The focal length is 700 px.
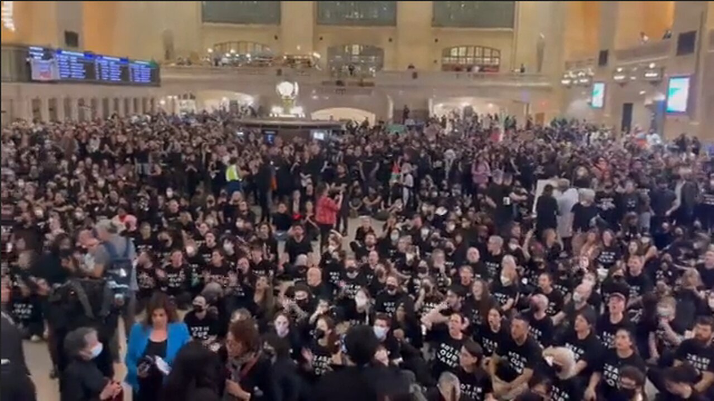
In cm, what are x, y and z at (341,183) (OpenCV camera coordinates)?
(-27, -29, 1201)

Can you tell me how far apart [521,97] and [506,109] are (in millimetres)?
1457

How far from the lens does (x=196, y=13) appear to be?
11586 millimetres

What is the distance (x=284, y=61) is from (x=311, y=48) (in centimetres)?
140

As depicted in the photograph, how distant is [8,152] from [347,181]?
5.74 m

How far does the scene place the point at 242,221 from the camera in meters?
9.28

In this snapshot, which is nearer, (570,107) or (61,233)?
(61,233)

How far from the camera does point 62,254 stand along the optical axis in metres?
6.62

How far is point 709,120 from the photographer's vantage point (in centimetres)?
692

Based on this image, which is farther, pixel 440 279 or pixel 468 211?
pixel 468 211

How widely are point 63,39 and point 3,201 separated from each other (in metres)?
4.65

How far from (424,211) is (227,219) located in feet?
9.28

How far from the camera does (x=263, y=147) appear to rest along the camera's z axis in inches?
421

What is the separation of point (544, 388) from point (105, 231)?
17.5 ft

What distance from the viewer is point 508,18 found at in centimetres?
1830

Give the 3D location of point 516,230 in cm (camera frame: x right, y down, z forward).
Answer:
(191, 36, 841)

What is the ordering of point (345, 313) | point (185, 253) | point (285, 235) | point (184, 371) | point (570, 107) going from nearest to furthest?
point (184, 371)
point (345, 313)
point (185, 253)
point (285, 235)
point (570, 107)

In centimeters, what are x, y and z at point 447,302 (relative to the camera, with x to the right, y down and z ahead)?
(77, 87, 600)

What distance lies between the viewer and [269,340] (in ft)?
16.2

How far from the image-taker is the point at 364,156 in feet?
35.5

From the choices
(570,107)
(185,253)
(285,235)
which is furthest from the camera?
(570,107)

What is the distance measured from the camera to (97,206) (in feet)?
32.0

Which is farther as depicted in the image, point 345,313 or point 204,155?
point 204,155
